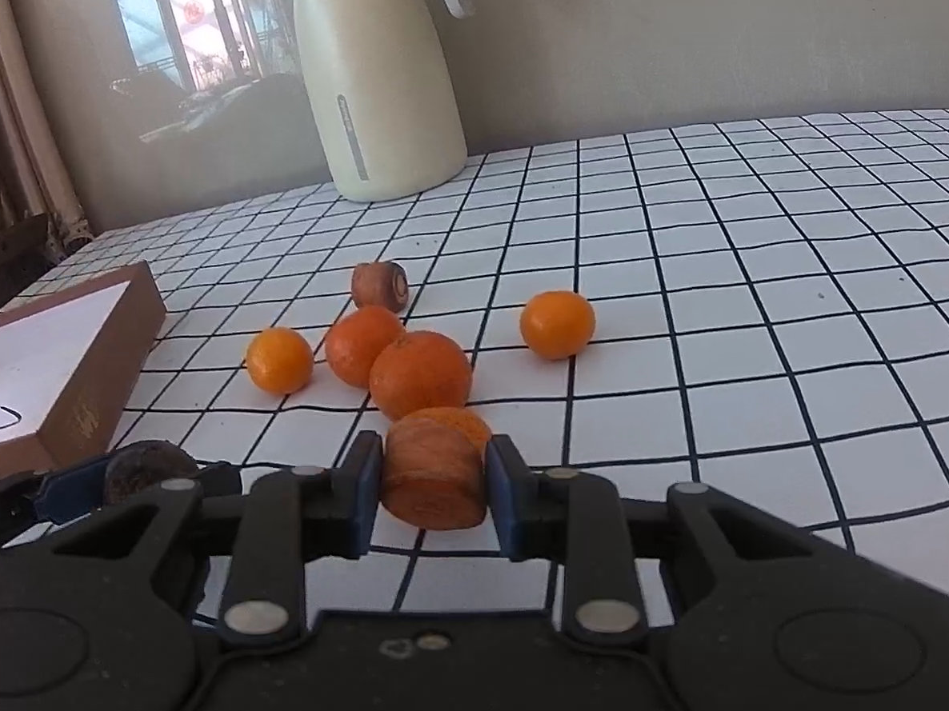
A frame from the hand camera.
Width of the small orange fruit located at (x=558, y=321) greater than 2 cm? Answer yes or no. Yes
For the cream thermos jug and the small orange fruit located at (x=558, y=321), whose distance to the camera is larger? cream thermos jug
